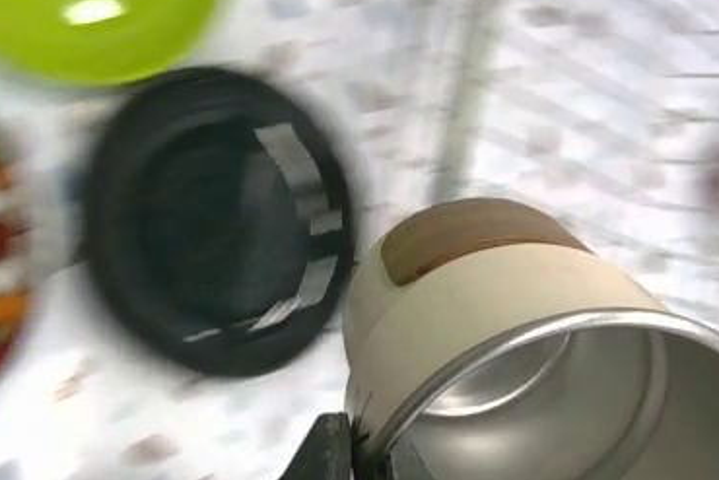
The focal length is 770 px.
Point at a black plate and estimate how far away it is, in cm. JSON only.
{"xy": [218, 206], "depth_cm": 37.9}
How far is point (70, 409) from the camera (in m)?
0.355
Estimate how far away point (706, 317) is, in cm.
60.7
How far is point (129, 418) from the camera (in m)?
0.370
